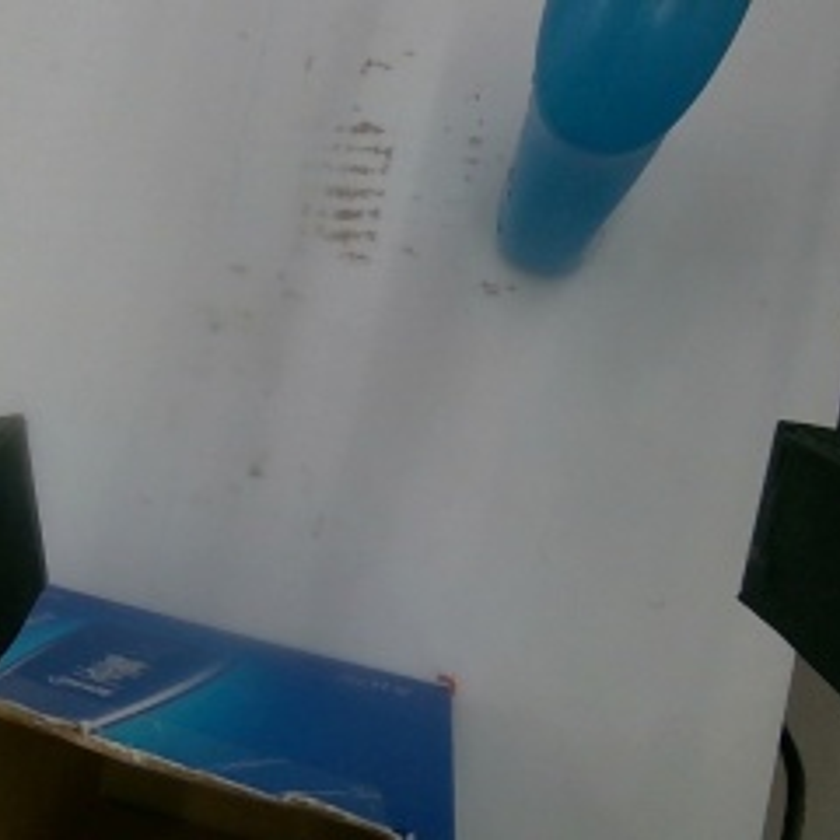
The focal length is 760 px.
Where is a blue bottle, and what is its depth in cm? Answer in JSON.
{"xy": [631, 54], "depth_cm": 20.2}
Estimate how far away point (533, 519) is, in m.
0.357
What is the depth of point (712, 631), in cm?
34.2
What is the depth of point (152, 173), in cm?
40.0
